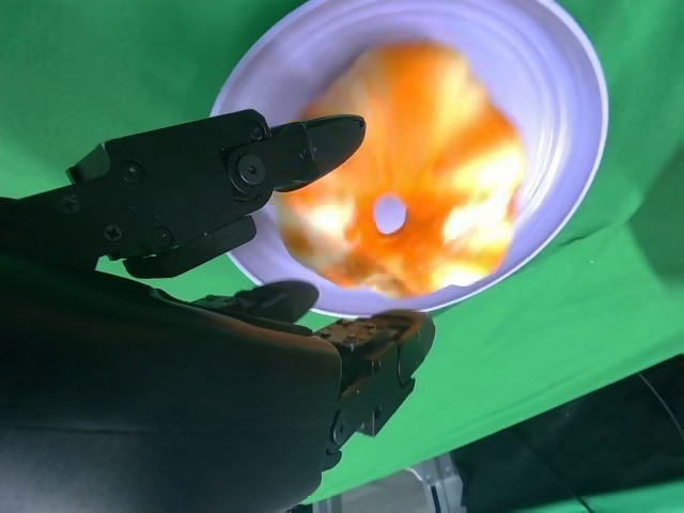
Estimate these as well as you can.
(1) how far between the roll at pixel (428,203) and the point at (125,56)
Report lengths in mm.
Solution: They're about 138 mm apart.
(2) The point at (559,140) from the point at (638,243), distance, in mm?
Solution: Somewhere around 127 mm.
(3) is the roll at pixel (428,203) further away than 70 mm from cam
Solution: Yes.
